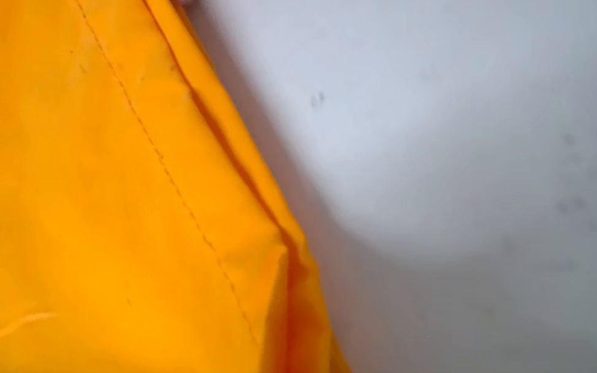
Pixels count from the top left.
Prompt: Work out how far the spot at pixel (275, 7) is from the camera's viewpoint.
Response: 113 mm.

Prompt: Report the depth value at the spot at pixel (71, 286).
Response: 118 mm.

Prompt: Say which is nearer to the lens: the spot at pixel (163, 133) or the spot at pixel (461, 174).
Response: The spot at pixel (461, 174).

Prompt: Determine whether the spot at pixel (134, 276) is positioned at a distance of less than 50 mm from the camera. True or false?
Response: False.

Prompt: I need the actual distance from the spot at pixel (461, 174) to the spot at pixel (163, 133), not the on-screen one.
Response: 74 mm.

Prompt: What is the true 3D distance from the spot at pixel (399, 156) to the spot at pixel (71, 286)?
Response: 98 mm.

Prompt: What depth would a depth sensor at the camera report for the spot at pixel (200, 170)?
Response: 105 mm.

